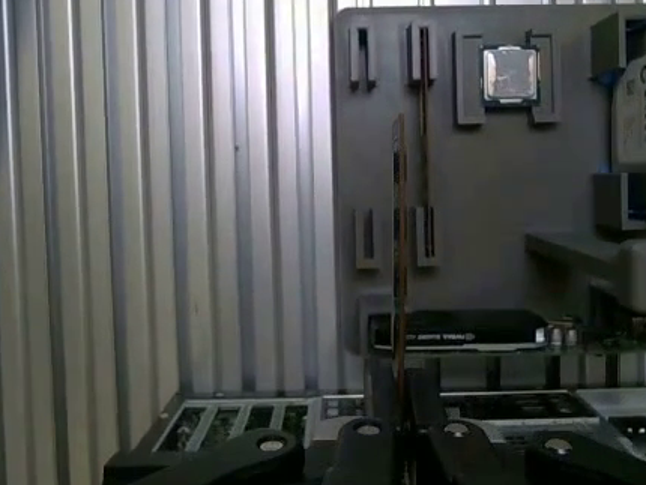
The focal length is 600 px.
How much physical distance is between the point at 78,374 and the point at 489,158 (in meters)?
0.290

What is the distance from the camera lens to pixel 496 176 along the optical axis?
362 mm

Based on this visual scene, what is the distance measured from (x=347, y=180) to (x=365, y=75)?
0.065 m

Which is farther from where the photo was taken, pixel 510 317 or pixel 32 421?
pixel 32 421

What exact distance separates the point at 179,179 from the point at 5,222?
111mm

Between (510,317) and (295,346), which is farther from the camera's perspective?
(295,346)

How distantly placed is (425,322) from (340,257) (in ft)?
0.258

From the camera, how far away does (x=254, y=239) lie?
1.226 ft

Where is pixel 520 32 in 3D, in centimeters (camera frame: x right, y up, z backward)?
(12.1, 12.9, -34.9)

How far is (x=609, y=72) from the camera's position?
0.335 metres

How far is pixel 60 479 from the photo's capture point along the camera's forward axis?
0.393 metres

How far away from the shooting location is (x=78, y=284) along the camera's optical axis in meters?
0.379

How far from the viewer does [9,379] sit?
1.271ft

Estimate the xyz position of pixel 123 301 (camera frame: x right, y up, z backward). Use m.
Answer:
(-0.124, -0.036, -0.380)

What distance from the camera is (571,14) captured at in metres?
0.349

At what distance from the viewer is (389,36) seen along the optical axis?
0.353 metres

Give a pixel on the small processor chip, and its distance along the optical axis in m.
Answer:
[510,75], 0.344 m

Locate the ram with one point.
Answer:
(400, 227)
